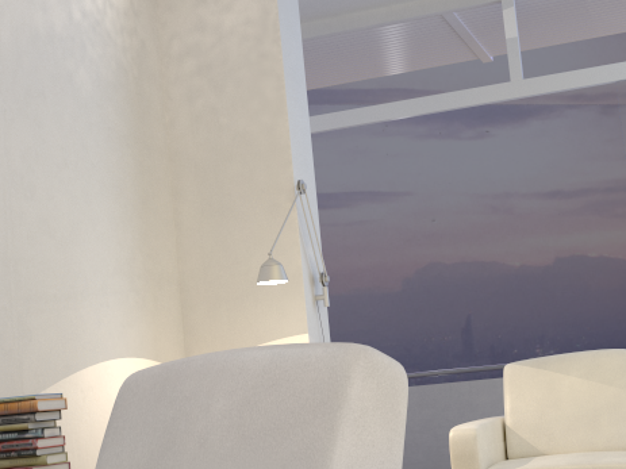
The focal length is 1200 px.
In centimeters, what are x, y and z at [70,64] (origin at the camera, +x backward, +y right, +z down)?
(-568, -114, -80)

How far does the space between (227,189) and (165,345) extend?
2.94 ft

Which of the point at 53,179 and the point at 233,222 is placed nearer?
the point at 53,179

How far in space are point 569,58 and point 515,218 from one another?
2497 mm

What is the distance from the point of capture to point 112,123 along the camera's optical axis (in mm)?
6001

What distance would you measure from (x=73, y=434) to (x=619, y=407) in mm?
2538

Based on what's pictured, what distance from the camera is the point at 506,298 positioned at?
13917 millimetres

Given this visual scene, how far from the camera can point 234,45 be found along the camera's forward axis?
6.50 meters

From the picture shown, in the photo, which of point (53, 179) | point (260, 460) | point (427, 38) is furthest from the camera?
point (427, 38)

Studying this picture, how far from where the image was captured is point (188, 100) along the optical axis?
657 cm

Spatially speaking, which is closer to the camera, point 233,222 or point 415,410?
point 233,222

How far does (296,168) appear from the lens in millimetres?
6381

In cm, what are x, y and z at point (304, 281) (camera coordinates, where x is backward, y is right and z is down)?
(-626, -4, 25)

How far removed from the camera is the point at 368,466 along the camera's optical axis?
203cm

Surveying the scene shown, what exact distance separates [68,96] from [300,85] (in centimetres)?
149

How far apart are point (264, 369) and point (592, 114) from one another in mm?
13168

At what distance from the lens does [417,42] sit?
380 inches

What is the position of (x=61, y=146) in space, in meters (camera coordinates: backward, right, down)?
(-5.50, -1.15, -0.40)

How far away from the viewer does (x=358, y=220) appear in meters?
13.4

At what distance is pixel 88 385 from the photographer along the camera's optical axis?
5.43 metres

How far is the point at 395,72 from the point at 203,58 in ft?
13.6

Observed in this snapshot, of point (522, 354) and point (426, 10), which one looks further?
point (522, 354)

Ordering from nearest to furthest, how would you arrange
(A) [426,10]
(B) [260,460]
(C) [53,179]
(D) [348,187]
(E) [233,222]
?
(B) [260,460] → (C) [53,179] → (E) [233,222] → (A) [426,10] → (D) [348,187]
